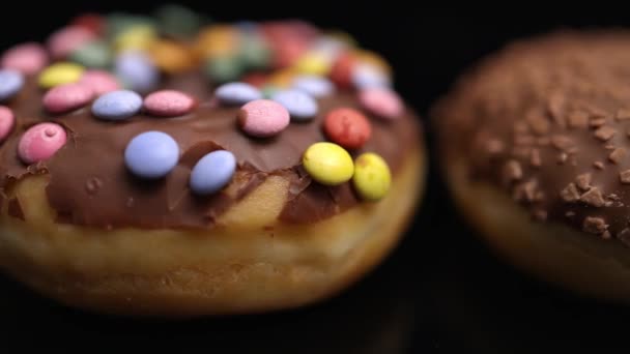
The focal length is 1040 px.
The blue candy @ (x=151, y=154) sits 20 cm from the camera.
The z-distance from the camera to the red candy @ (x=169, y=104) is 21 cm.
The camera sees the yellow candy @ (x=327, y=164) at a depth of 21 cm.
